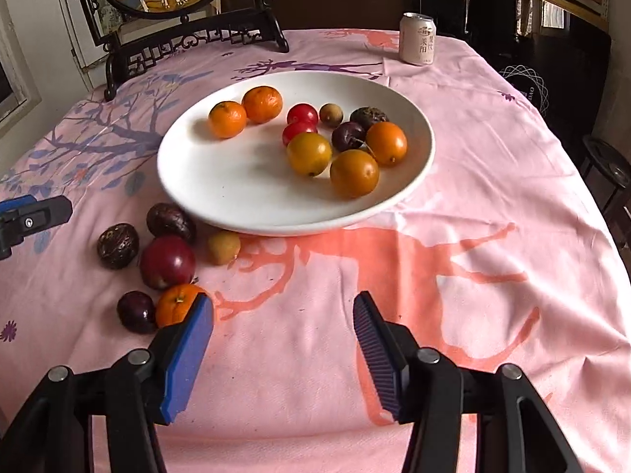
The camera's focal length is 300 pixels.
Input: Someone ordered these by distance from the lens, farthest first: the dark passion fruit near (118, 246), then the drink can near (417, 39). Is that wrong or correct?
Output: Wrong.
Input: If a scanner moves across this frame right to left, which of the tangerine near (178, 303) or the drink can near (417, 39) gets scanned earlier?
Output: The drink can.
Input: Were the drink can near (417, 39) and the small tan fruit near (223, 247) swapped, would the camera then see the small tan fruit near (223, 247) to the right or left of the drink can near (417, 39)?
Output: Right.
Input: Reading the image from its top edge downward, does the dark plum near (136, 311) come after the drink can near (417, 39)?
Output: Yes.
